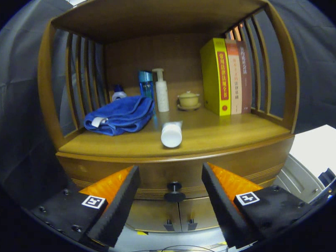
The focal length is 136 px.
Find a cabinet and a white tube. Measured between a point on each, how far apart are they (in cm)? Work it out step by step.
Cabinet: at (274, 158), depth: about 22.7 cm
White tube: at (171, 134), depth: about 23.9 cm
Offset in the image plane: about 24.7 cm
Depth offset = 23.9 - 22.7 = 1.2 cm
Straight-line distance = sqrt(offset in the image plane^2 + depth offset^2) = sqrt(24.7^2 + 1.2^2) = 24.7 cm
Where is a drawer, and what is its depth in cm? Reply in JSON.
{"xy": [175, 175], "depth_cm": 23.3}
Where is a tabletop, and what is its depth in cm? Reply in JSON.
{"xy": [232, 132], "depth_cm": 28.2}
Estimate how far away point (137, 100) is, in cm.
38.7
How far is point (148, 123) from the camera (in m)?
0.401
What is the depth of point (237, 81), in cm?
37.5
